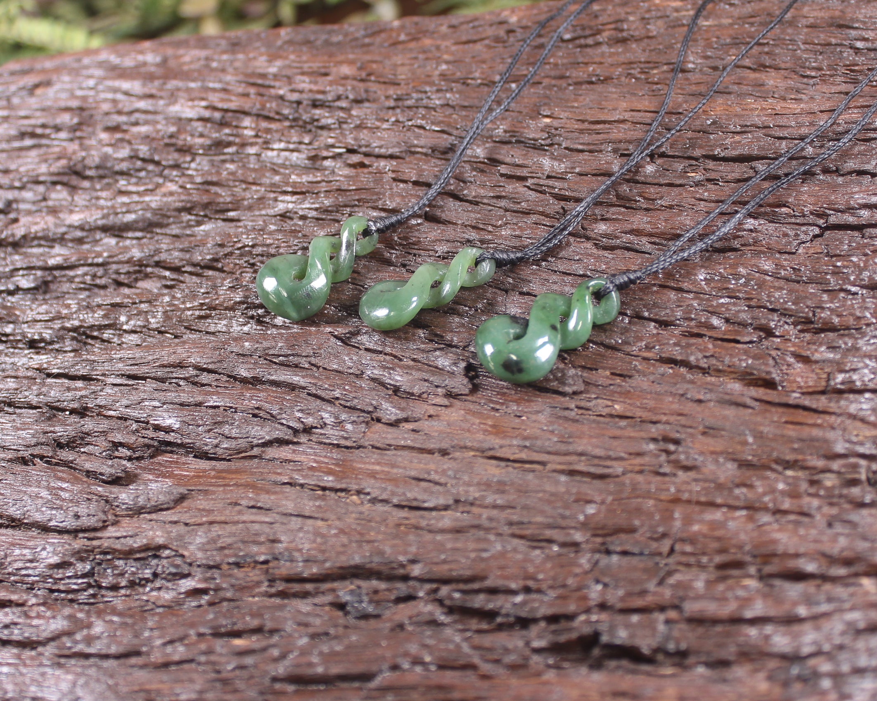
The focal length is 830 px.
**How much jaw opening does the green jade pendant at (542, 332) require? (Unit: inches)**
0.5 inches

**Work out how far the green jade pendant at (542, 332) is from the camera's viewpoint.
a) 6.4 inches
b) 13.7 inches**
a

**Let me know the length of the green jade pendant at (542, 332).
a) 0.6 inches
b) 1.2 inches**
b

